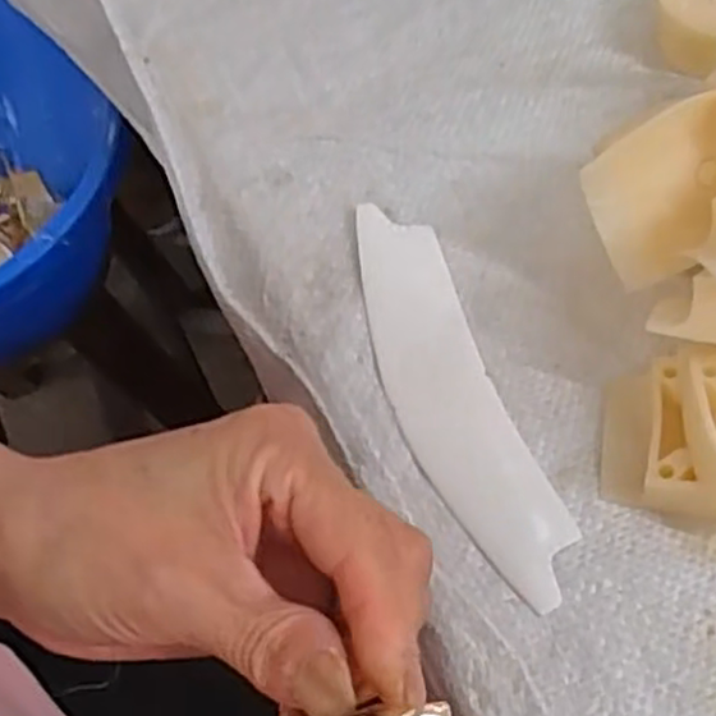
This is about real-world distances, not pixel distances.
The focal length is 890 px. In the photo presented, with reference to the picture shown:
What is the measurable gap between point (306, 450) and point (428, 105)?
0.186 m

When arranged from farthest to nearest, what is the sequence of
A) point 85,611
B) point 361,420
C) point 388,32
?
point 388,32
point 361,420
point 85,611

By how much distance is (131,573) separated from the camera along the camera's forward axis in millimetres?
203

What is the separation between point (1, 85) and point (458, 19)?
529mm

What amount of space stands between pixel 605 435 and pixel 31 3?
35.2cm

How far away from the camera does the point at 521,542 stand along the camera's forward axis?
0.267 metres

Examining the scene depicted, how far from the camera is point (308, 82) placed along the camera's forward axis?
373 millimetres

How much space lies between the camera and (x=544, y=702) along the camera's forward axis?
24.5 cm

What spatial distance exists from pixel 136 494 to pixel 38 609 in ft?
0.113

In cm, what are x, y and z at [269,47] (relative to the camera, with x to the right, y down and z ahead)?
(-3.4, -12.7, 38.8)

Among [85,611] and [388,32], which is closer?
[85,611]

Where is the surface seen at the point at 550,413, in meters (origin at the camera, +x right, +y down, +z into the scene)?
(0.065, 0.019, 0.289)

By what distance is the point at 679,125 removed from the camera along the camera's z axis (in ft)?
0.877

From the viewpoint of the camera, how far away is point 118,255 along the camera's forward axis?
107.6cm

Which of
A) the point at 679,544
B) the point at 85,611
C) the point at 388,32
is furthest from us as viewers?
the point at 388,32

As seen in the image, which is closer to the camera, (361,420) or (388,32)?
(361,420)

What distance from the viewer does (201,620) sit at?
0.200 m

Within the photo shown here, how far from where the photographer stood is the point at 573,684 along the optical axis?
245mm

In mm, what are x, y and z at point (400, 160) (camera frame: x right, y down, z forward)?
(18, -74, 344)

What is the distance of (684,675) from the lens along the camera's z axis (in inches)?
9.46

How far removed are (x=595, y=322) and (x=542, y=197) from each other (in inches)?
2.22

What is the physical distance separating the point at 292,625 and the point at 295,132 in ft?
0.718
